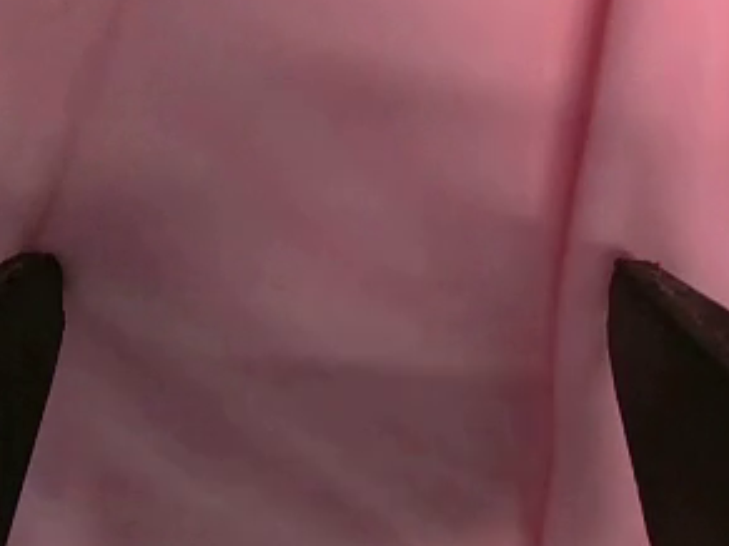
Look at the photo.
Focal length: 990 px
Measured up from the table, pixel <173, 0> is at 0 mm.
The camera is 144 mm above the table.
